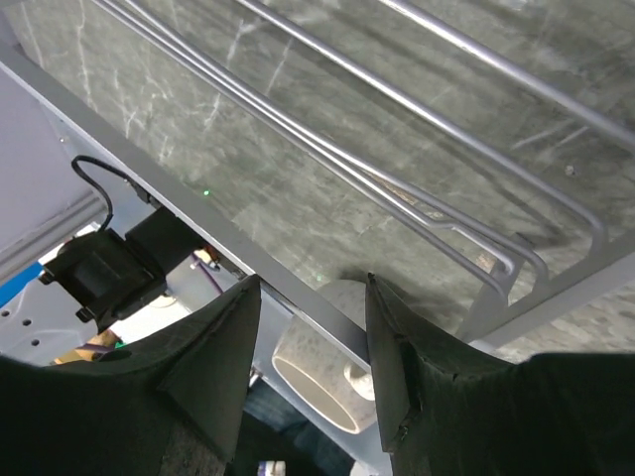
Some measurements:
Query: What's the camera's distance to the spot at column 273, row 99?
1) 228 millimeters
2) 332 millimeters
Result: 1) 228 millimeters
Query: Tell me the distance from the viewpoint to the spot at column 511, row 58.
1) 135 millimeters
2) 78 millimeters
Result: 1) 135 millimeters
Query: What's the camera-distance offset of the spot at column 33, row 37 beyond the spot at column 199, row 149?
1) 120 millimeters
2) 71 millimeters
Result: 2) 71 millimeters
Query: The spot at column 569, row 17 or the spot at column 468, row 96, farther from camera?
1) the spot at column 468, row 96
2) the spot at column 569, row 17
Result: 1) the spot at column 468, row 96
